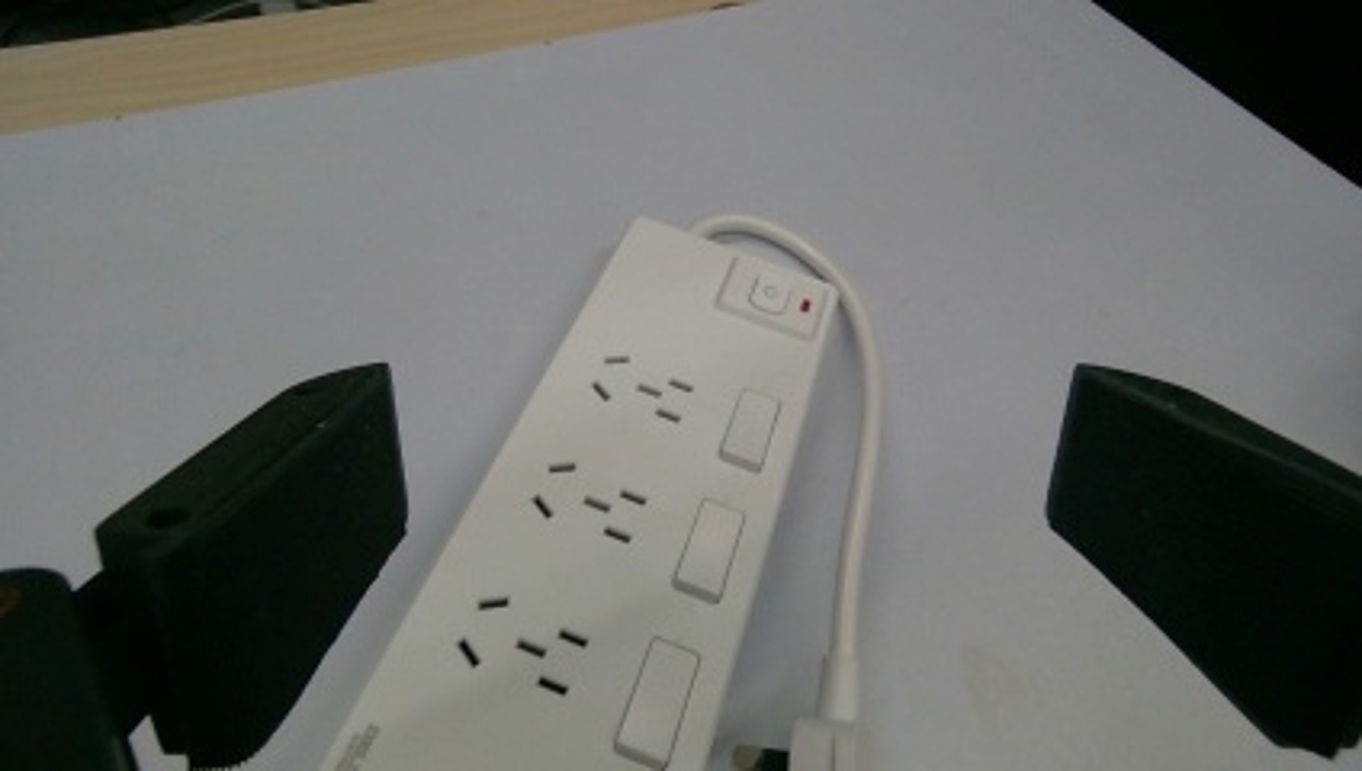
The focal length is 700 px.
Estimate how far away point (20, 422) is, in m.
0.220
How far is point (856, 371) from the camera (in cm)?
27.7
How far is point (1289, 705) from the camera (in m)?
0.067
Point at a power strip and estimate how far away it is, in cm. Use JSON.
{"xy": [554, 666], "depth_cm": 18.0}
